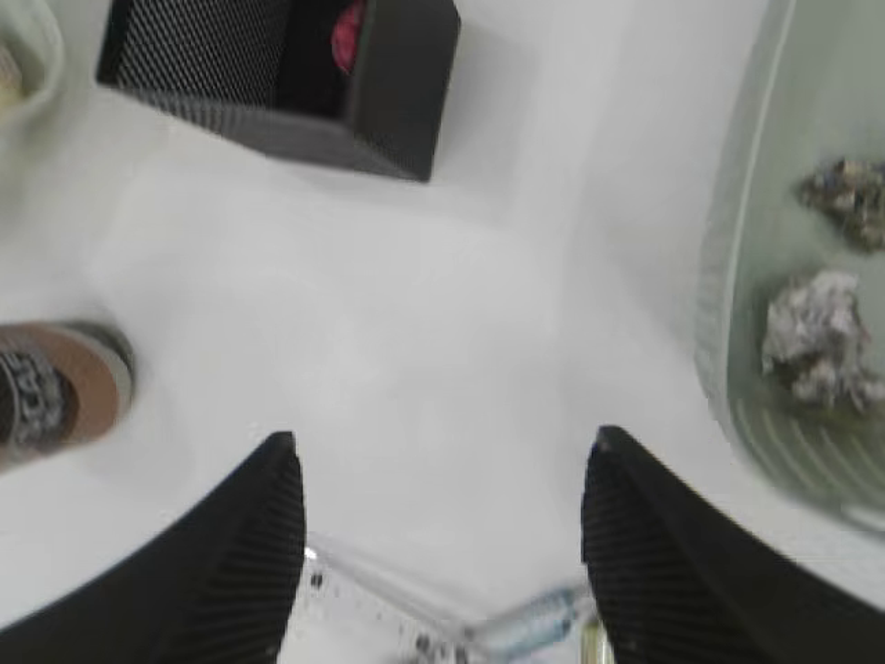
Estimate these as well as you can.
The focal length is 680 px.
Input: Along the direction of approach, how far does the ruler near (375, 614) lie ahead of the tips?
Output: approx. 0.105 m
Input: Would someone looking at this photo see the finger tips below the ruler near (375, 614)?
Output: no
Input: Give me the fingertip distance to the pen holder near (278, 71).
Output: approx. 0.212 m
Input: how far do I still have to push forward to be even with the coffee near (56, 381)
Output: approx. 0.122 m
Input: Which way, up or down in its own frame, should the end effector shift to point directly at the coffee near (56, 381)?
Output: down
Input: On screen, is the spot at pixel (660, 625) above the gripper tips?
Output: no
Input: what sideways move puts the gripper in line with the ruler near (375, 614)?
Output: left by 0.025 m
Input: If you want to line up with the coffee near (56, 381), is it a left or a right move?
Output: left
